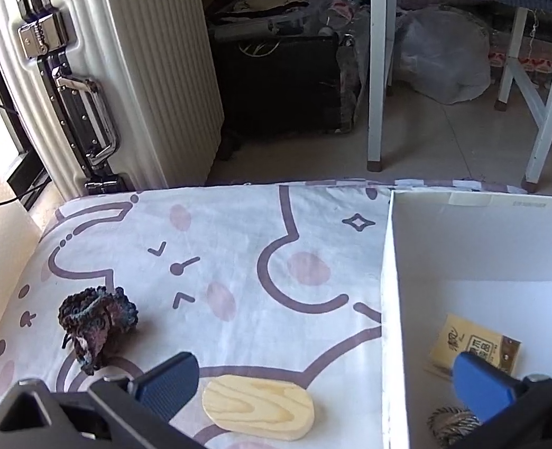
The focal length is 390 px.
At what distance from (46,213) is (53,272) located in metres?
0.27

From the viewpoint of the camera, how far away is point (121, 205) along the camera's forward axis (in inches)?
20.60

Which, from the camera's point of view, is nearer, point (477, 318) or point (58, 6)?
point (477, 318)

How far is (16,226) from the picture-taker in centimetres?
51.4

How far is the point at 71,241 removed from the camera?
1.644 feet

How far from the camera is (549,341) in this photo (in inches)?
11.76

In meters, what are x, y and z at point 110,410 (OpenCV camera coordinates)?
(-0.036, 0.037, 0.070)

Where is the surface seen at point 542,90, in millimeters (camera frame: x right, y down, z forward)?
(836, -461, 1007)

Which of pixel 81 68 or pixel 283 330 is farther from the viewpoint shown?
pixel 81 68

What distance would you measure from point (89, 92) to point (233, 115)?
439mm

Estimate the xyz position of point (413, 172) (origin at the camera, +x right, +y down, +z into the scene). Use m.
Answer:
(0.277, -0.109, 0.767)

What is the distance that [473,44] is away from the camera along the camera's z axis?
2.881ft

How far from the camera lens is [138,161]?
54.6 cm

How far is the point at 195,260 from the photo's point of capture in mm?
437

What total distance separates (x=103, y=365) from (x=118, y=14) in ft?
1.30

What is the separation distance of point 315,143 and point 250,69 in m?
0.22

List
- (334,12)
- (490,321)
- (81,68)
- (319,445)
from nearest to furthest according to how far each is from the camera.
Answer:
(319,445) → (490,321) → (81,68) → (334,12)

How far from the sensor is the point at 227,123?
87.6 centimetres

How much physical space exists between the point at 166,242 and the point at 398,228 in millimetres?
273

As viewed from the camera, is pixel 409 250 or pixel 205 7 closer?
pixel 409 250

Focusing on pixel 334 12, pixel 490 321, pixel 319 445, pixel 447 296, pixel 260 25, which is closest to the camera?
pixel 319 445

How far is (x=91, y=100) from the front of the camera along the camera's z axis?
46.4 centimetres

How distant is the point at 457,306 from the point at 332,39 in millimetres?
606
